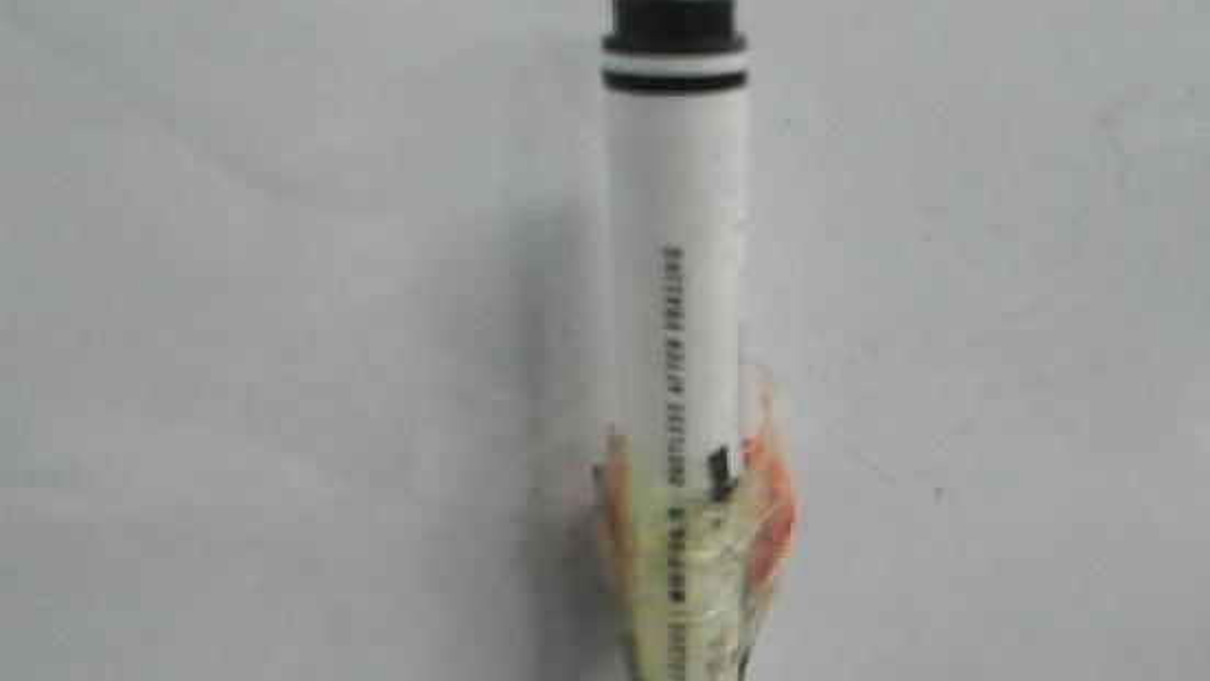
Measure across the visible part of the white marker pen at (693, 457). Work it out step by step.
Actual size ≈ 1.5 cm
Endpoints: (624, 459), (741, 457)
Apparent size = sqrt((741 - 624)^2 + (459 - 457)^2) = 117 px
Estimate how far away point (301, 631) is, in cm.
15.2
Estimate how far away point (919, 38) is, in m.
0.143
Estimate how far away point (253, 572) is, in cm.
14.5
